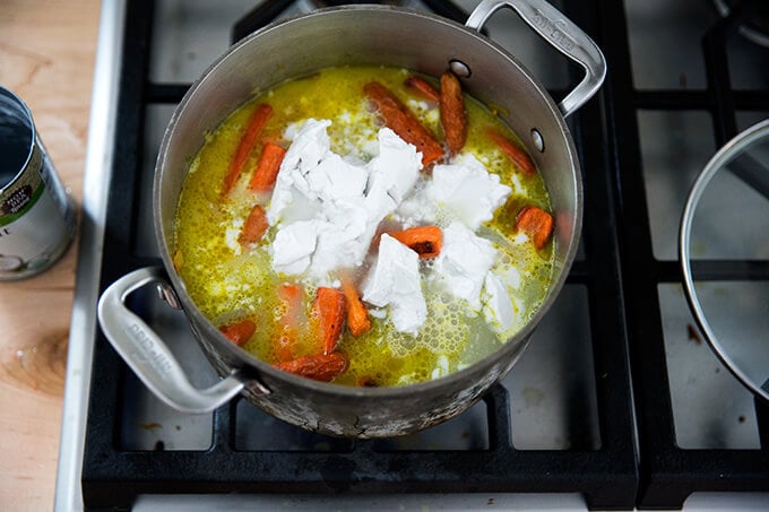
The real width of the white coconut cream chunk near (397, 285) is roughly 4 cm.
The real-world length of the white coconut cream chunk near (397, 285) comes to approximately 6 cm.
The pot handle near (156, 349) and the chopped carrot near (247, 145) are 20 cm apart.
